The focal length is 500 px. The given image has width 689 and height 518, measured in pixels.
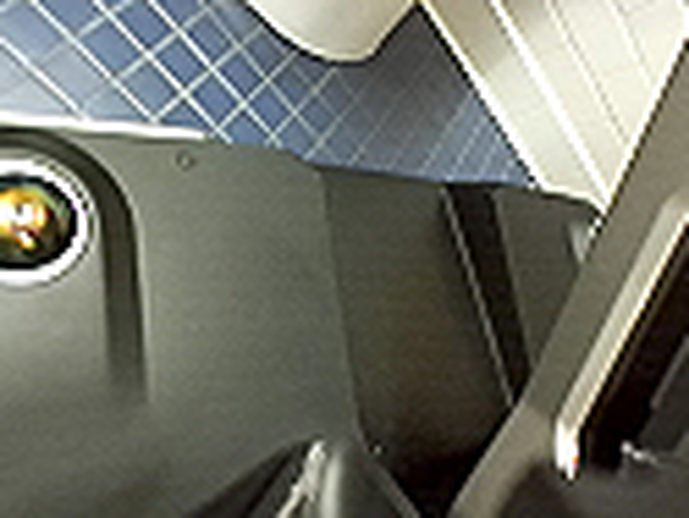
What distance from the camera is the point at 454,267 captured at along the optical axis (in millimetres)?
462

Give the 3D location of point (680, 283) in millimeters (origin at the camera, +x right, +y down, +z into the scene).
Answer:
(152, 11, 214)

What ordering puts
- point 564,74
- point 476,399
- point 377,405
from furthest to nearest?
point 564,74 > point 476,399 > point 377,405

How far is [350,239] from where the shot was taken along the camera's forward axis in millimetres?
404

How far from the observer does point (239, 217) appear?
0.996 feet

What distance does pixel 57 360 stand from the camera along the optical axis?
8.99 inches

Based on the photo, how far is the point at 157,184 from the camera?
0.918 feet

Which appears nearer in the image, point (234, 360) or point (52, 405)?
point (52, 405)

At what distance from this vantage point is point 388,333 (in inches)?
15.23

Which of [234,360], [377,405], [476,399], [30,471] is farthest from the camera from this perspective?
[476,399]

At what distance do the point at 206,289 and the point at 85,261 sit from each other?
6.2 centimetres

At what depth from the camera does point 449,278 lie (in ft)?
1.48

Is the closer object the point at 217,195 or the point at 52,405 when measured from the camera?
the point at 52,405

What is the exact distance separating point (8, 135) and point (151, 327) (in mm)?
111

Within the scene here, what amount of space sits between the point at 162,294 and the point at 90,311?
0.04m

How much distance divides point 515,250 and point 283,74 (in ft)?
1.37

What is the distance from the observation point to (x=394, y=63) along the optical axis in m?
0.83

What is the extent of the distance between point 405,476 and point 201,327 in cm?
18.6

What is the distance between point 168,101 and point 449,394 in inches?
17.89

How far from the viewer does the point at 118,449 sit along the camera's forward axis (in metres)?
0.23

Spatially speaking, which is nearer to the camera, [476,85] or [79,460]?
[79,460]

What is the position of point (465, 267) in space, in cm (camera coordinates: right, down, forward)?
(11.7, 0.8, 46.9)

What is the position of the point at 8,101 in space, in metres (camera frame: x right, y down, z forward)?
(-0.322, -0.151, 0.496)
